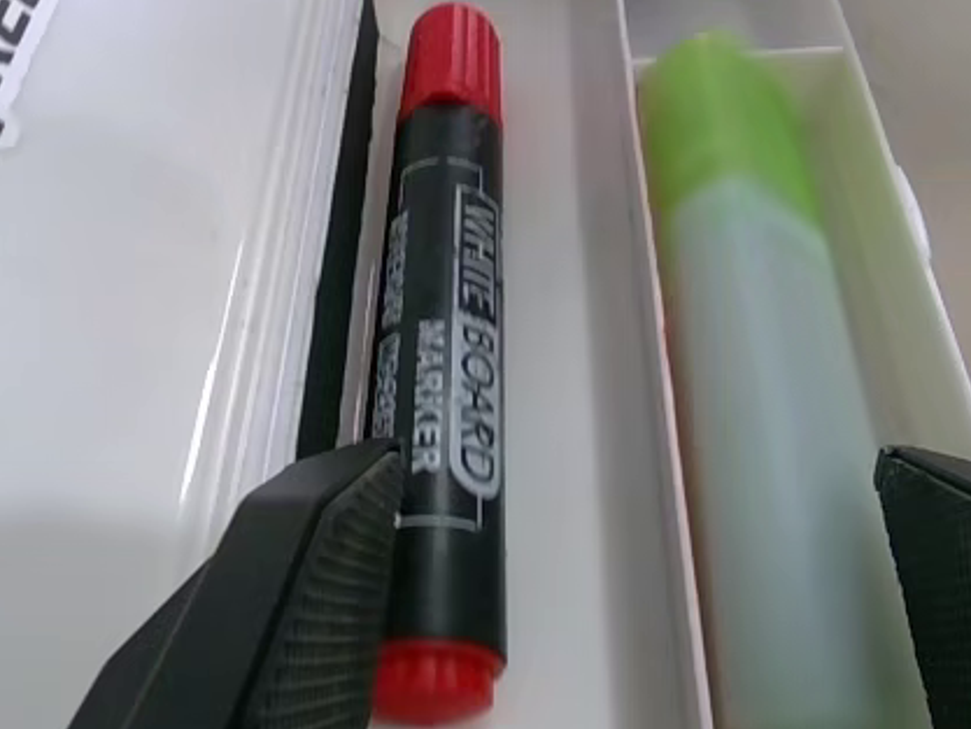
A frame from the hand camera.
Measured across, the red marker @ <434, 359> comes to 1.6 centimetres.
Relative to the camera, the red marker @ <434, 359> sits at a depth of 11.5 centimetres.
